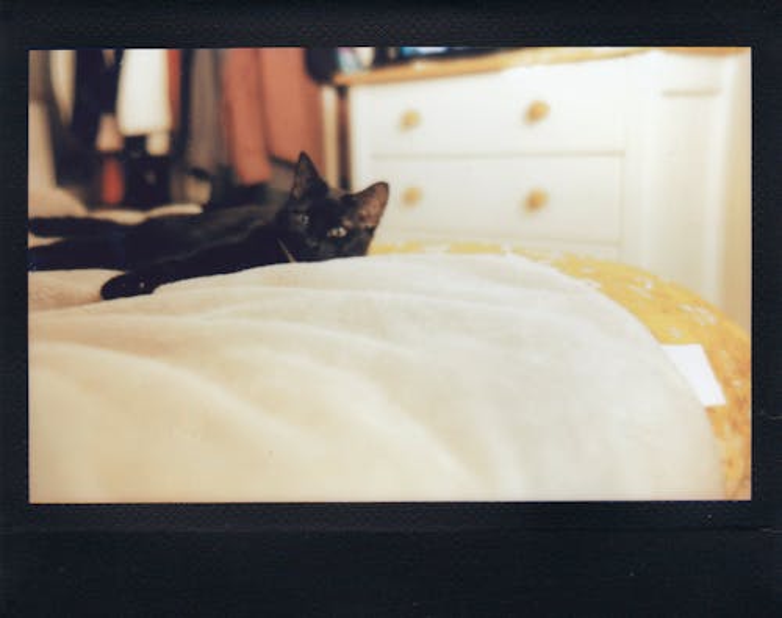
(1) How long is the dresser top in reality? (Unit: feet) Tell me briefly.
Solution: About 3.0 ft, I think.
